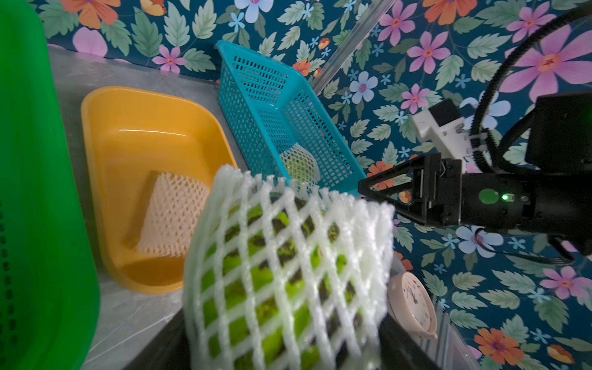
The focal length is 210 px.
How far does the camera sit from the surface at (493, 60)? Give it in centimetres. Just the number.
45.9

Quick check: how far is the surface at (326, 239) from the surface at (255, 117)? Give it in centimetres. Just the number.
29.7

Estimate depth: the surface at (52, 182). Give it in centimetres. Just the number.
15.0

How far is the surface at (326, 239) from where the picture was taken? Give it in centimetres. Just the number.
6.0

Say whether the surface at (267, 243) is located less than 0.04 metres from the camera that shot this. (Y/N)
N

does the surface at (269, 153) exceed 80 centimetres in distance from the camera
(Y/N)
N

